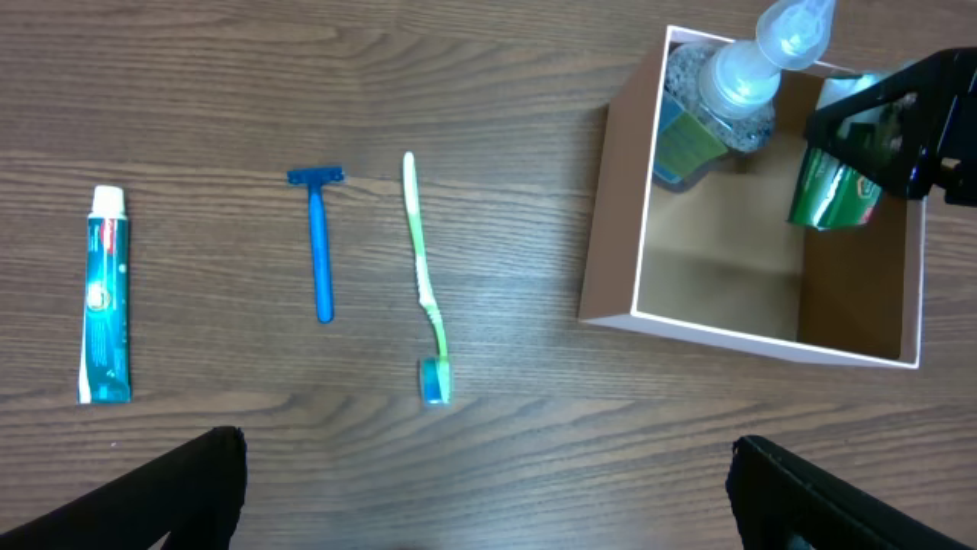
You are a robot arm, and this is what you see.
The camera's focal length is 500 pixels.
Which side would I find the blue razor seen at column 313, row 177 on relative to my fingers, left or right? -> Left, that's it.
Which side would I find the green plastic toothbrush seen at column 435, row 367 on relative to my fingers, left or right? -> Left, that's it.
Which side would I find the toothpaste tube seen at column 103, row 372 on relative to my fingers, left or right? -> Left, that's it.
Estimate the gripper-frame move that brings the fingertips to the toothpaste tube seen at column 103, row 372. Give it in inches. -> Using the gripper's own axes, the move from the fingertips to the toothpaste tube seen at column 103, row 372 is 10.2in to the left, 5.1in down and 7.7in forward.
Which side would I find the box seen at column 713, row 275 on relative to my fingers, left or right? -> Right, that's it.
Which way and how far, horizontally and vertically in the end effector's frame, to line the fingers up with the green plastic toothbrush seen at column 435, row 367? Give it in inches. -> Move the gripper 1.5in to the left and 5.6in down.
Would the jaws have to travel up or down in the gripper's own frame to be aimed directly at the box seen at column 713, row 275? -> In the gripper's own frame, pointing straight at the box seen at column 713, row 275 requires the gripper to move down.
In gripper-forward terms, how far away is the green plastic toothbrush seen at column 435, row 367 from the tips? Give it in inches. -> About 8.6in.
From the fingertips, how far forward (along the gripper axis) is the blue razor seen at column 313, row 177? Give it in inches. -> That'd be 11.4in.
